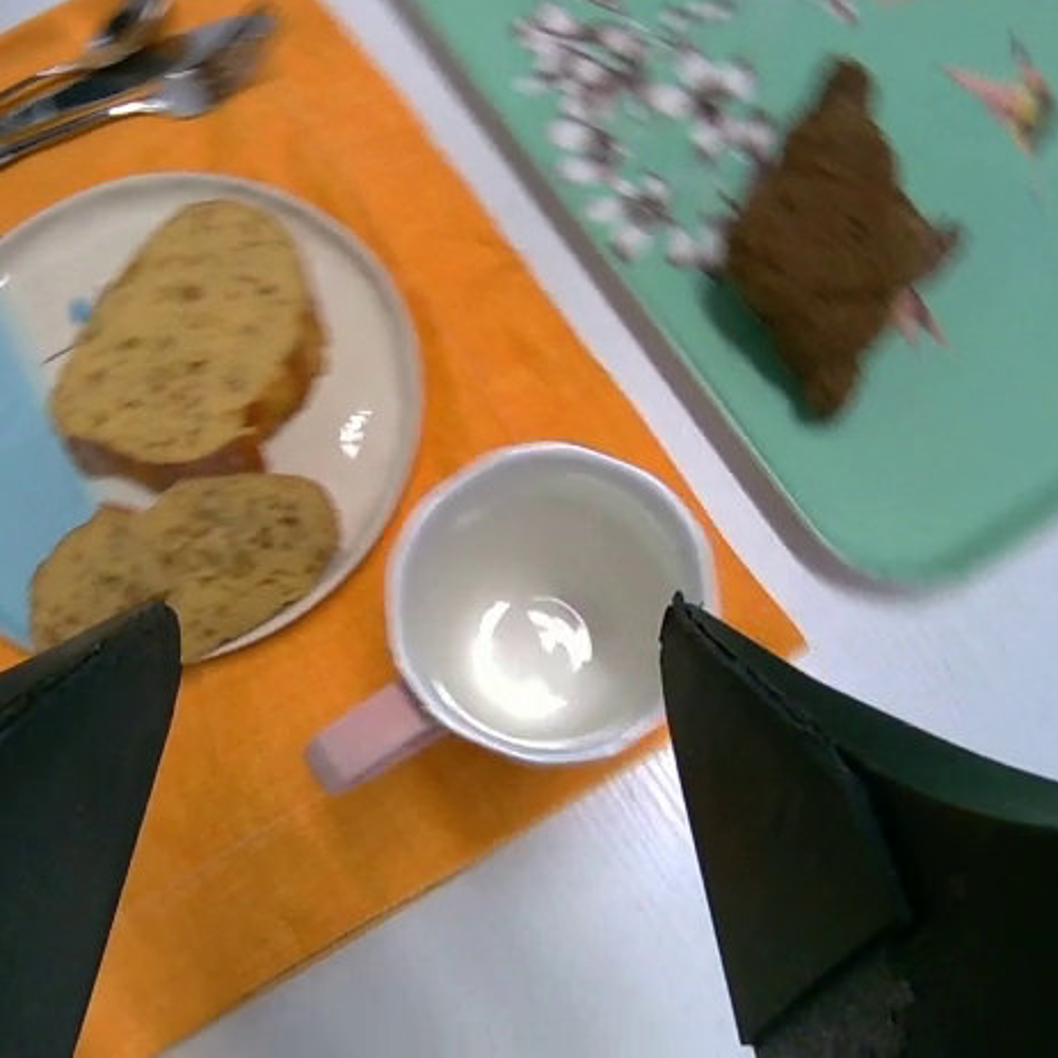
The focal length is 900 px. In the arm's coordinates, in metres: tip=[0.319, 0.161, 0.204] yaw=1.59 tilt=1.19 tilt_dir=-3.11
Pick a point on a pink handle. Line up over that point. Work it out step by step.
Pink handle: at (389, 725)
Going straight down, the gripper lands at: (443, 683)
Gap right in the image ≈ -0.014 m
Gap up in the image ≈ -0.010 m
Image right, in the arm's axes = (cos(yaw), sin(yaw)) = (cos(1.59), sin(1.59)) = (-0.019, 1.000)
Image up, in the arm's axes = (-sin(yaw), cos(yaw)) = (-1.000, -0.019)
Move = gap right * image right + gap up * image up = -0.014 * (-0.019, 1.000) + (-0.010) * (-1.000, -0.019) = (0.010, -0.014) m
Target = tip + move = (0.319, 0.161) + (0.010, -0.014) = (0.329, 0.147) m
Length of the move = sqrt(0.010^2 + (-0.014)^2) = 0.017 m
Lined up to begin with (within 0.02 m)? 0.017 < 0.02, so yes
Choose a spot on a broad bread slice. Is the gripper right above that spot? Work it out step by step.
Broad bread slice: at (195, 359)
Going straight down, the gripper lands at: (443, 683)
Gap right in the image ≈ -0.098 m
Gap up in the image ≈ 0.129 m
Image right, in the arm's axes = (cos(yaw), sin(yaw)) = (cos(1.59), sin(1.59)) = (-0.019, 1.000)
Image up, in the arm's axes = (-sin(yaw), cos(yaw)) = (-1.000, -0.019)
Move = gap right * image right + gap up * image up = -0.098 * (-0.019, 1.000) + 0.129 * (-1.000, -0.019) = (-0.127, -0.100) m
Target = tip + move = (0.319, 0.161) + (-0.127, -0.100) = (0.192, 0.061) m
Length of the move = sqrt((-0.127)^2 + (-0.100)^2) = 0.162 m
Lined up (within 0.02 m)? 0.162 >= 0.02, so no
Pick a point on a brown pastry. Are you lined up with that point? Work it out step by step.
Brown pastry: at (830, 247)
Going straight down, the gripper lands at: (443, 683)
Gap right in the image ≈ 0.134 m
Gap up in the image ≈ 0.160 m
Image right, in the arm's axes = (cos(yaw), sin(yaw)) = (cos(1.59), sin(1.59)) = (-0.019, 1.000)
Image up, in the arm's axes = (-sin(yaw), cos(yaw)) = (-1.000, -0.019)
Move = gap right * image right + gap up * image up = 0.134 * (-0.019, 1.000) + 0.160 * (-1.000, -0.019) = (-0.163, 0.131) m
Target = tip + move = (0.319, 0.161) + (-0.163, 0.131) = (0.156, 0.292) m
Length of the move = sqrt((-0.163)^2 + 0.131^2) = 0.209 m
Lined up (within 0.02 m)? 0.209 >= 0.02, so no
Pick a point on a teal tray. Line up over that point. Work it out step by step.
Teal tray: at (631, 85)
Going straight down, the gripper lands at: (443, 683)
Gap right in the image ≈ 0.076 m
Gap up in the image ≈ 0.275 m
Image right, in the arm's axes = (cos(yaw), sin(yaw)) = (cos(1.59), sin(1.59)) = (-0.019, 1.000)
Image up, in the arm's axes = (-sin(yaw), cos(yaw)) = (-1.000, -0.019)
Move = gap right * image right + gap up * image up = 0.076 * (-0.019, 1.000) + 0.275 * (-1.000, -0.019) = (-0.276, 0.071) m
Target = tip + move = (0.319, 0.161) + (-0.276, 0.071) = (0.043, 0.232) m
Length of the move = sqrt((-0.276)^2 + 0.071^2) = 0.285 m
Lined up to begin with (within 0.02 m)? 0.285 >= 0.02, so no
